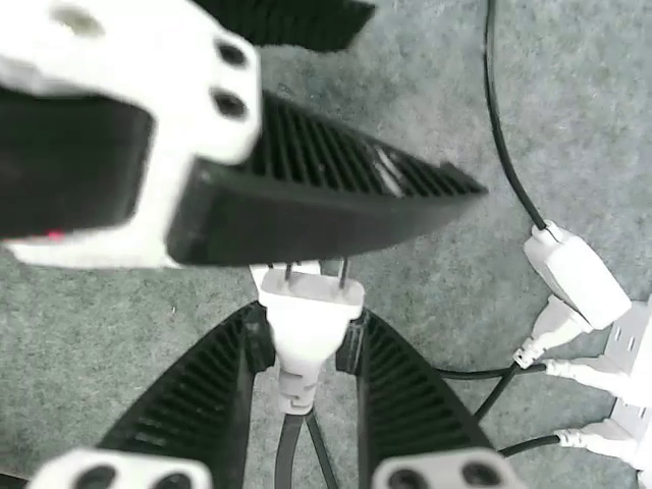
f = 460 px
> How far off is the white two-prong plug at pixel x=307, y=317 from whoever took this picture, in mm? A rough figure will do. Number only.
120
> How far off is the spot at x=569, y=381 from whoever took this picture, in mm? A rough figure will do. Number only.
263
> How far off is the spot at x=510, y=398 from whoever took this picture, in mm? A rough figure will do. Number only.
259
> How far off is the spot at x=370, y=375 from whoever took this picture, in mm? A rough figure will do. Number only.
102
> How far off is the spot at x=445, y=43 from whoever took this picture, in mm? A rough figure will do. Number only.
199
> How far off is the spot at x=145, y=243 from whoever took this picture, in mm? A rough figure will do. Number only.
79
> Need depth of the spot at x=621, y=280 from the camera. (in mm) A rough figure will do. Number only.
249
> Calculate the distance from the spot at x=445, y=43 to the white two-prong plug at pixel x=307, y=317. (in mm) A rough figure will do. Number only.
143
